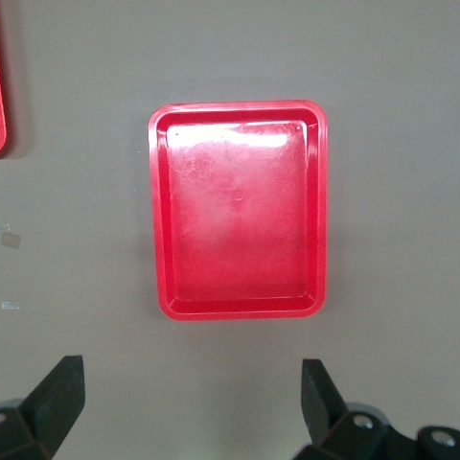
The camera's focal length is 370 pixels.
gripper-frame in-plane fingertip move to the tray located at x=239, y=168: right: 1.7 in, then up: 4.3 in
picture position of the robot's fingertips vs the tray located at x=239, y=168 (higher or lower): lower
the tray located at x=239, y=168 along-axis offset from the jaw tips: 17.0 in
